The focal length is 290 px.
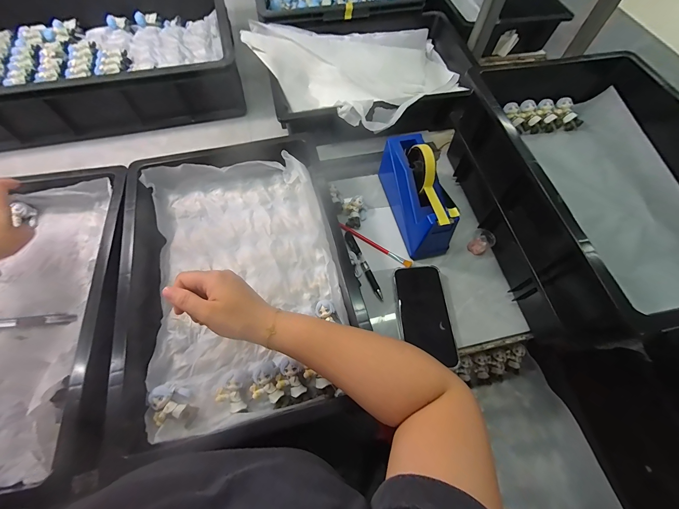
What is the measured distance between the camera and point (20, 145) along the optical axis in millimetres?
603

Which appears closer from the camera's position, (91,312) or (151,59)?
(91,312)

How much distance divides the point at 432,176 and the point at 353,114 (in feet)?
0.659

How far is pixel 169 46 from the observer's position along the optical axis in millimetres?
715

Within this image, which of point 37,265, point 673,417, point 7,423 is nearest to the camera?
point 7,423

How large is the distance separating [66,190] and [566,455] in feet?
3.208

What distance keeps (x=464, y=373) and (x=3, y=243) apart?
0.747 m

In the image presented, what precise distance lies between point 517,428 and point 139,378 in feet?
2.113

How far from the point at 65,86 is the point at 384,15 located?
0.675 m

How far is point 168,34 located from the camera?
74.7cm

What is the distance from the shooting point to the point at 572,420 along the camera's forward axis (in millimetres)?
525

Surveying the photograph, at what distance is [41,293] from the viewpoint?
0.435m

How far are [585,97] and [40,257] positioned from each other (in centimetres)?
98.3

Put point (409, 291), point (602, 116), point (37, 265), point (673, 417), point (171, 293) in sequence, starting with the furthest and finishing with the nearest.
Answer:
point (409, 291) → point (673, 417) → point (602, 116) → point (37, 265) → point (171, 293)

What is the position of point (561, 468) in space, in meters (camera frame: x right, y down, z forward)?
(0.403, 0.388, 0.532)

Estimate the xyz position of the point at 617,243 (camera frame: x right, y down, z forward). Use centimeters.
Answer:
(41.5, -1.5, 43.6)

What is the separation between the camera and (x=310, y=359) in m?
0.295

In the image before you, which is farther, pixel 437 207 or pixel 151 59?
pixel 151 59

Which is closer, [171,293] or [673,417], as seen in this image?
[171,293]

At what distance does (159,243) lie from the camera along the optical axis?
1.598ft

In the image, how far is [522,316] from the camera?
1.554ft

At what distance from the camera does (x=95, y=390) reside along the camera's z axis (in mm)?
335

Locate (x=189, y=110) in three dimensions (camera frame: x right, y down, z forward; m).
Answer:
(-0.326, -0.311, 0.639)
